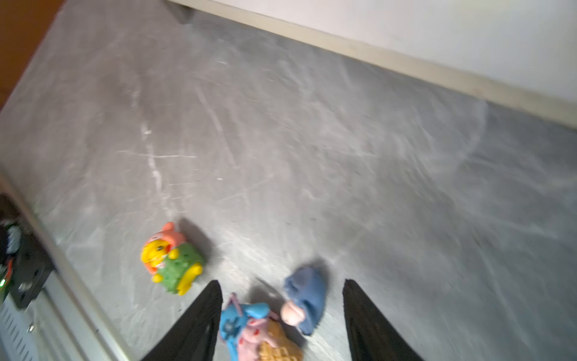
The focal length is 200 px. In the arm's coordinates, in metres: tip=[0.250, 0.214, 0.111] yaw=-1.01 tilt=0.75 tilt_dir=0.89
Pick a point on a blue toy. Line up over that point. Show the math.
Blue toy: at (246, 325)
Where the gripper would land: (313, 261)
Gap right in the image ≈ -0.052 m
Gap up in the image ≈ -0.045 m
Image right, in the arm's axes = (cos(yaw), sin(yaw)) = (cos(-1.01), sin(-1.01)) = (0.532, -0.847)
Image up, in the arm's axes = (-sin(yaw), cos(yaw)) = (0.847, 0.532)
Move = gap right × image right + gap up × image up = -0.052 × (0.532, -0.847) + (-0.045) × (0.847, 0.532) = (-0.066, 0.020) m
Target = tip + move = (0.250, 0.214) + (-0.066, 0.020) = (0.184, 0.234) m
Distance to move = √((-0.066)² + 0.020²) = 0.069 m
Lined up before the move (within 0.02 m)? 0.069 ≥ 0.02, so no
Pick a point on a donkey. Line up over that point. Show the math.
Donkey: at (305, 300)
Where the gripper would land: (313, 261)
Gap right in the image ≈ -0.003 m
Gap up in the image ≈ -0.023 m
Image right, in the arm's axes = (cos(yaw), sin(yaw)) = (cos(-1.01), sin(-1.01)) = (0.532, -0.847)
Image up, in the arm's axes = (-sin(yaw), cos(yaw)) = (0.847, 0.532)
Move = gap right × image right + gap up × image up = -0.003 × (0.532, -0.847) + (-0.023) × (0.847, 0.532) = (-0.021, -0.010) m
Target = tip + move = (0.250, 0.214) + (-0.021, -0.010) = (0.229, 0.204) m
Distance to move = √((-0.021)² + (-0.010)²) = 0.023 m
Lined up before the move (within 0.02 m)? 0.023 ≥ 0.02, so no
